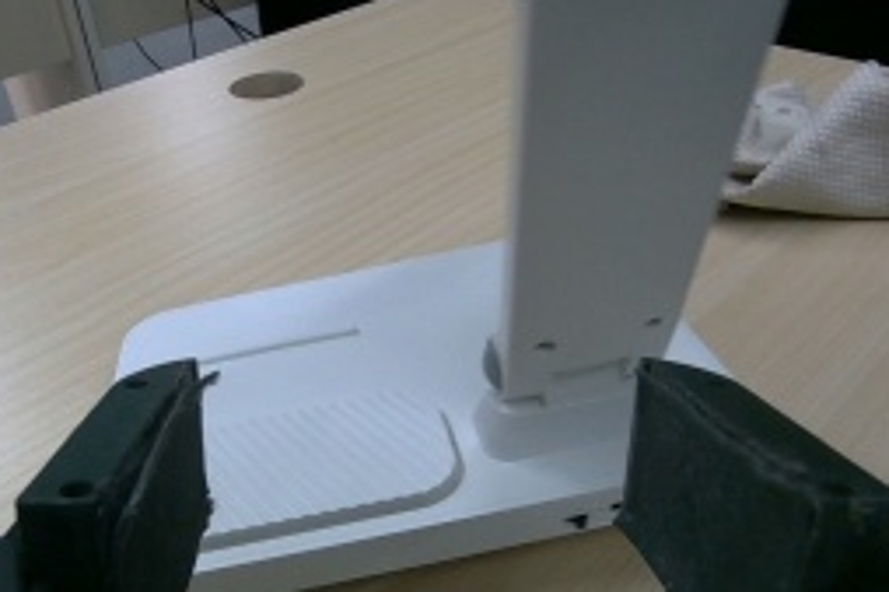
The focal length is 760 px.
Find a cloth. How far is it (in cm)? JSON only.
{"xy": [862, 155], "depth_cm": 30.8}
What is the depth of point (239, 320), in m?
0.263
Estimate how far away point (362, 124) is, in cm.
44.0
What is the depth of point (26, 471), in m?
0.244
